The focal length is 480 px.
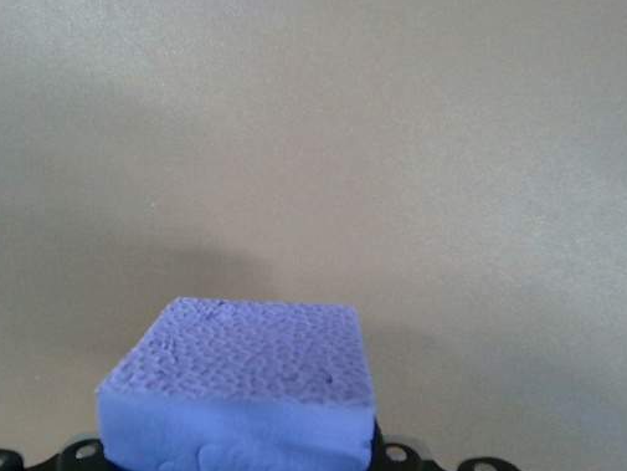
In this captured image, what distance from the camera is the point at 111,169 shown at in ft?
0.711

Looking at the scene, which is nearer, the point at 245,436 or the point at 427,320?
the point at 245,436

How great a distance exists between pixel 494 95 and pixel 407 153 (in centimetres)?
4.5

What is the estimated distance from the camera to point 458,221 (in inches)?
8.79

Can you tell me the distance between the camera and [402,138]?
21.8cm

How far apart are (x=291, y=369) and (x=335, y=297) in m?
0.121

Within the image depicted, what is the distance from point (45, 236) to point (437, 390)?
20.1 centimetres

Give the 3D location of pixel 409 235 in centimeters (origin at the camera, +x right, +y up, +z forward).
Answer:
(4.4, 0.0, 22.4)

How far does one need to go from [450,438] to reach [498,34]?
0.618ft

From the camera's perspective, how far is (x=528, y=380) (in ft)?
0.767

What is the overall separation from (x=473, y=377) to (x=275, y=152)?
0.142m

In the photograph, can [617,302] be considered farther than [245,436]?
Yes

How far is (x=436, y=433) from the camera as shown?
23.7 centimetres

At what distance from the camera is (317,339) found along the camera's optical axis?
12.3 cm

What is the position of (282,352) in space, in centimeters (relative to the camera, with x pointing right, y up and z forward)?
(-0.7, -2.8, 11.4)

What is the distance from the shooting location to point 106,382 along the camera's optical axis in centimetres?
9.7

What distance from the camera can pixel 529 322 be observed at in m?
0.230

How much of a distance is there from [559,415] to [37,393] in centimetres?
25.6

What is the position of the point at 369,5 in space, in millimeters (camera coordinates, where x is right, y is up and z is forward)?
(24, 100, 210)

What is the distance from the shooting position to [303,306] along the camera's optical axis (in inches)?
5.65
